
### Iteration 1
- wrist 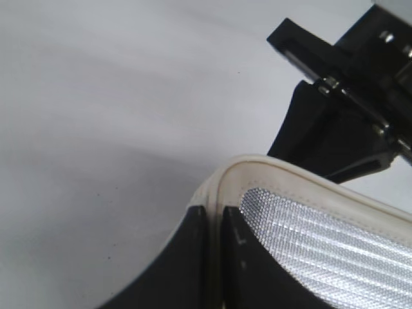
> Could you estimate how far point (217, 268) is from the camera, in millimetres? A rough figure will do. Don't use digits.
One hundred millimetres.

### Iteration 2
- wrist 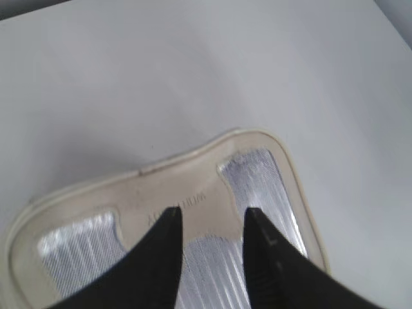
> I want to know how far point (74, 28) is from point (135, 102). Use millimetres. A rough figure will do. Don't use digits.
One hundred nine millimetres.
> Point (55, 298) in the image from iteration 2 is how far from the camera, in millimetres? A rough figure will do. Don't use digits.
Two hundred eighty-one millimetres.
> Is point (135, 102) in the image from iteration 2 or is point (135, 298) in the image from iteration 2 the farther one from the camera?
Point (135, 102) in the image from iteration 2.
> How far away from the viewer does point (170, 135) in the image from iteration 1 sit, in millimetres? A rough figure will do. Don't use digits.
Two hundred ninety-one millimetres.
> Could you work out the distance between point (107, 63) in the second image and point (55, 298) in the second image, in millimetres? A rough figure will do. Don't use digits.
Two hundred forty-five millimetres.
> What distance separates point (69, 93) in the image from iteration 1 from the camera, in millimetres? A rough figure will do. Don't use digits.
Two hundred eighty-five millimetres.
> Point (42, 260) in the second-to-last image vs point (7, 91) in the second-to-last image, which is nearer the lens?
Point (42, 260) in the second-to-last image.
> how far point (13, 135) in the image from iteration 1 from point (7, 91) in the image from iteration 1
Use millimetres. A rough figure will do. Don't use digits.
Forty-two millimetres.
